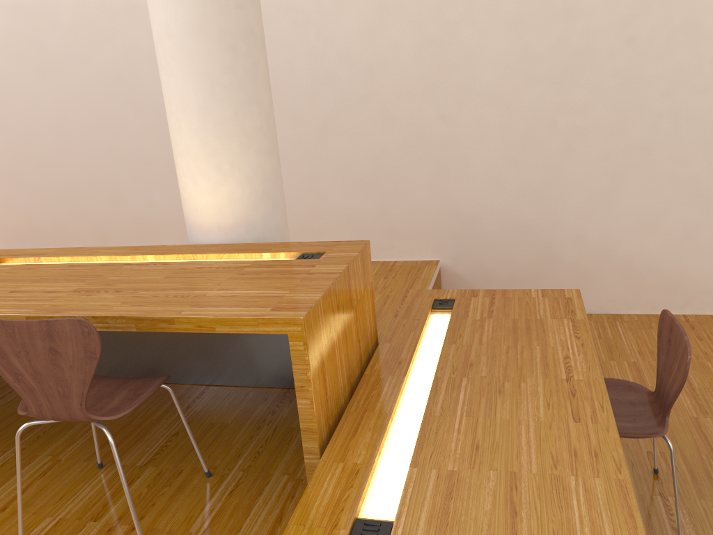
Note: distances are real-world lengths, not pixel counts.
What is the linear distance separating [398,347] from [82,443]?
121 centimetres

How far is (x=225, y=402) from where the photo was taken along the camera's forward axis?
246 centimetres

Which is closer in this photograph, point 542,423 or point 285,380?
point 542,423

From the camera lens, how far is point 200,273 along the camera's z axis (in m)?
2.05

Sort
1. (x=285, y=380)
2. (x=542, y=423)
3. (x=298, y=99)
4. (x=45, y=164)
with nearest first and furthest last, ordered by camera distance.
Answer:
1. (x=542, y=423)
2. (x=285, y=380)
3. (x=298, y=99)
4. (x=45, y=164)

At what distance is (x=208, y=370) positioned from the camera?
259 centimetres

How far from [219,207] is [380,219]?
5.97 ft

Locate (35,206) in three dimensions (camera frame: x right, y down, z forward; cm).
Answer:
(-246, -47, 474)

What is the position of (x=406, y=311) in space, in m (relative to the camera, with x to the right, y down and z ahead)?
(0.21, 0.18, 2.60)

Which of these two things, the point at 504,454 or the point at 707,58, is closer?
the point at 504,454

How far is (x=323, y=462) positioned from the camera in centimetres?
161

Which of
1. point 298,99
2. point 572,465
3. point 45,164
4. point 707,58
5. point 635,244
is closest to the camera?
point 572,465

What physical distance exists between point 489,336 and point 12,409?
1970 millimetres

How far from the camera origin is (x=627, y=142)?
3590 mm

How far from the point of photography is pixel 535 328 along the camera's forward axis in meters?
2.31

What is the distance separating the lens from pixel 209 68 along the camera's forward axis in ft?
7.44

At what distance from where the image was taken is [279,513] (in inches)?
70.2

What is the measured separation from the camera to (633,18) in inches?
134

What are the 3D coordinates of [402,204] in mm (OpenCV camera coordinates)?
(298, -411, 4030)

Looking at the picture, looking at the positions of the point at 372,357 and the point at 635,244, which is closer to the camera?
the point at 372,357

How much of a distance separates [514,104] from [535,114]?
0.43 ft

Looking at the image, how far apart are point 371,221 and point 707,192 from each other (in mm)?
2006

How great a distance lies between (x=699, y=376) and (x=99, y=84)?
413cm
